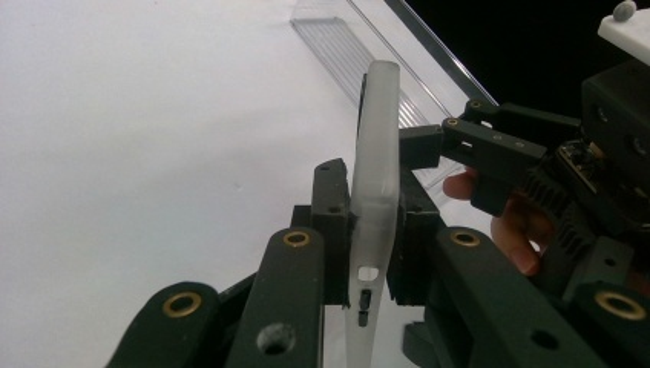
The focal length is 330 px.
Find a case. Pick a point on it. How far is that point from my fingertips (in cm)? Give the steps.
Where the fingertips would meet: pixel (355, 203), depth ≈ 11.2 cm
Case: pixel (374, 167), depth ≈ 8.3 cm
Forward = object depth - fingertip depth = 8.3 - 11.2 = -2.9 cm
Right of the fingertips ≈ 0.2 cm
Down from the fingertips ≈ -1.1 cm
Straight-line distance = √(forward² + right² + down²) = √((-2.9)² + 0.2² + (-1.1)²) = 3.1 cm
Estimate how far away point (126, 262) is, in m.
0.18
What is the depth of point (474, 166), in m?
0.17
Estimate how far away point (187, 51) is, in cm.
28.7
